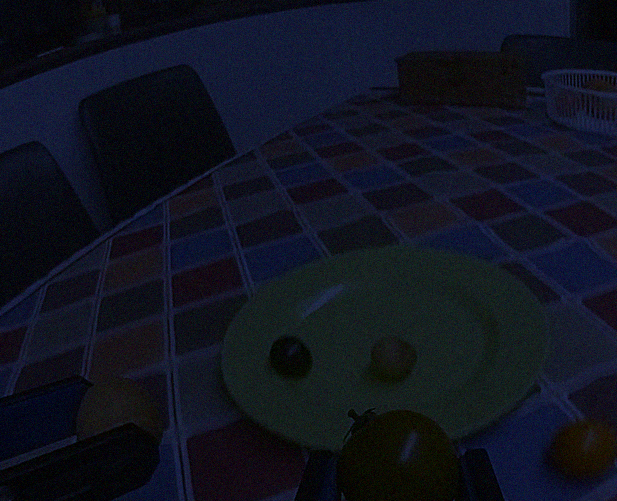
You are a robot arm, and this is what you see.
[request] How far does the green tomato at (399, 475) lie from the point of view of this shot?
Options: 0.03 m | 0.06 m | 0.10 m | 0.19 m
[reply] 0.10 m
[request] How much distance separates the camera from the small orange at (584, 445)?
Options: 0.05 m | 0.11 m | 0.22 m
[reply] 0.22 m
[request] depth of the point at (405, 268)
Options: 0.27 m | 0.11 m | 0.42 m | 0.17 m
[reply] 0.42 m
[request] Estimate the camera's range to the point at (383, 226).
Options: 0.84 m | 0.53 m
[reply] 0.53 m
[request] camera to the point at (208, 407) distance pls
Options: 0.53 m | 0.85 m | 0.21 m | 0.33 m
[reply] 0.33 m
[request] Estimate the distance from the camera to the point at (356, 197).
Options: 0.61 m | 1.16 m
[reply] 0.61 m
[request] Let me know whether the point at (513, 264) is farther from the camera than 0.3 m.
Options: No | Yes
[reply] Yes
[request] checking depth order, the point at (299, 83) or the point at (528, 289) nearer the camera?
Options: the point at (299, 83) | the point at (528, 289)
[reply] the point at (528, 289)
